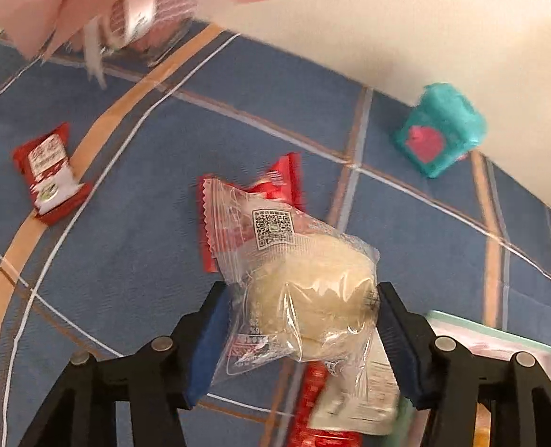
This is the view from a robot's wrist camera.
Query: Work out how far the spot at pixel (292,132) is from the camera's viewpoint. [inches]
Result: ~10.8 in
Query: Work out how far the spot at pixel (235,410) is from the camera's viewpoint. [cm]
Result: ~16.3 cm
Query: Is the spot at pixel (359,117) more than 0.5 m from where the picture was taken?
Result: no
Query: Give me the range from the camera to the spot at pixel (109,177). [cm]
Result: ~20.8 cm
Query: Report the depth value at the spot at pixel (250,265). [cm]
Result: ~12.3 cm
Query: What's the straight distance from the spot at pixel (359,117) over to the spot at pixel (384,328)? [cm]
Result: ~28.1 cm
